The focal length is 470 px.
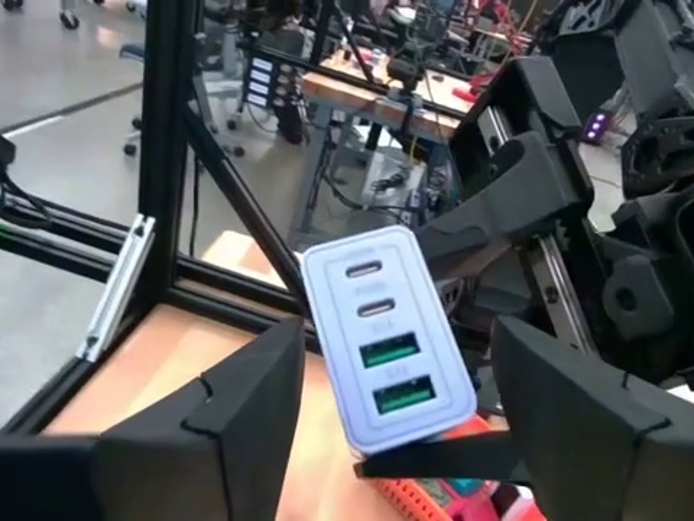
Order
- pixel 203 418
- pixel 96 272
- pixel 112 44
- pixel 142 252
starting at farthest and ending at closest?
1. pixel 112 44
2. pixel 96 272
3. pixel 142 252
4. pixel 203 418

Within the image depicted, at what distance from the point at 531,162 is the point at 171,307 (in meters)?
0.480

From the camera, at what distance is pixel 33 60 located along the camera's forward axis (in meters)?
3.288

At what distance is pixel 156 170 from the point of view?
1.504 ft

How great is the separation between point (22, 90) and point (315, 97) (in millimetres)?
2250

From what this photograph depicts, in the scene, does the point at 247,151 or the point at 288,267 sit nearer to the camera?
the point at 288,267

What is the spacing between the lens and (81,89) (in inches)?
121.09

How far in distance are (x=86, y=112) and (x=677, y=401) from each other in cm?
331.5

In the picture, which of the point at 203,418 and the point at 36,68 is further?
the point at 36,68

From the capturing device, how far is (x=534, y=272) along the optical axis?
0.526ft

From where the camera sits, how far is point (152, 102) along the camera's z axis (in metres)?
0.426

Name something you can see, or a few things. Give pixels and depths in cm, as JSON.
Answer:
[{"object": "block", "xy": [383, 356], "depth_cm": 9.9}]

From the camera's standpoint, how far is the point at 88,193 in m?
2.148

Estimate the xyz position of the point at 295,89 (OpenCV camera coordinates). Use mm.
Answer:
(-190, -636, 1742)

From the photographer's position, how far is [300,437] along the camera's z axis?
1.463 ft

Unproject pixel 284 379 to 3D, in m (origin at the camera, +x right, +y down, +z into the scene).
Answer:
(-0.011, 0.022, 0.086)

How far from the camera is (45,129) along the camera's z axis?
252.9cm

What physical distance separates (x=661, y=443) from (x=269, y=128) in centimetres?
354.3
